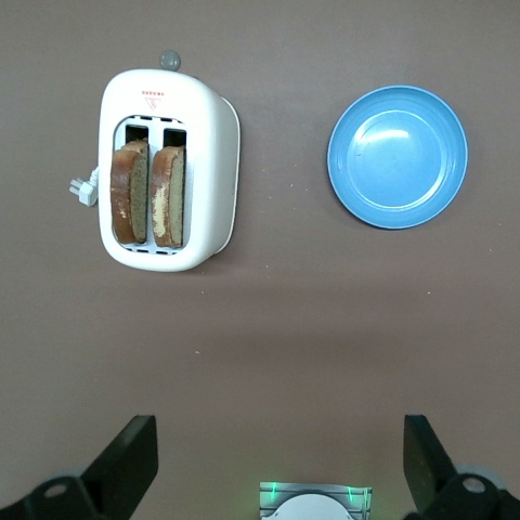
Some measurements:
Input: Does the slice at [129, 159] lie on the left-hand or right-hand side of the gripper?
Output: left
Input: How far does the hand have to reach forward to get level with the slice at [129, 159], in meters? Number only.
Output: 0.263
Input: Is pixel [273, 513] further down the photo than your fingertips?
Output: yes
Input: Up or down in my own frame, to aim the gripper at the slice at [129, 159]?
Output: up
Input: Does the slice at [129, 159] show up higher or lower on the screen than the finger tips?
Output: higher
